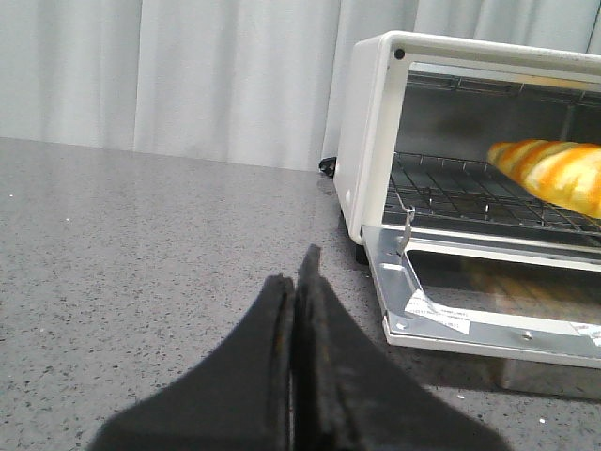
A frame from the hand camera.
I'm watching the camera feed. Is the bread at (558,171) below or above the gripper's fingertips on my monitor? above
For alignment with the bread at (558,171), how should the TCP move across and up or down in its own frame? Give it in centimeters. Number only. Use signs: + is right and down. [22, 4]
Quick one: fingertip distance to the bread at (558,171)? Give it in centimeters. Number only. 36
